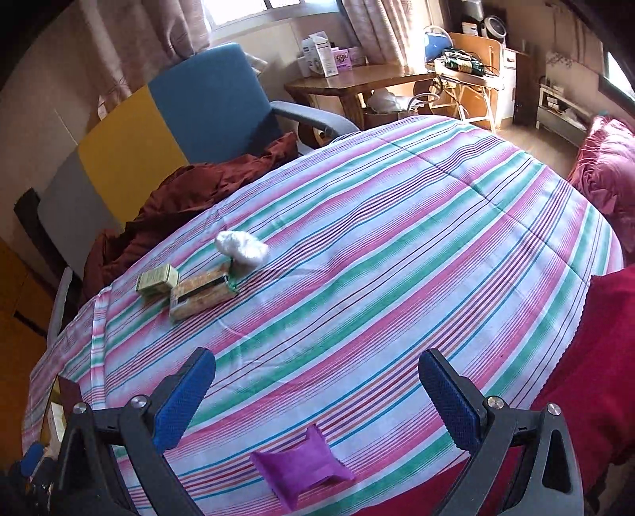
Question: The spot at (x=397, y=110) and the spot at (x=444, y=350): which one is nearer to the camera?
Answer: spot at (x=444, y=350)

Question: How far off is the white wad from whoever took this picture, in m? Digits only.
Answer: 0.280

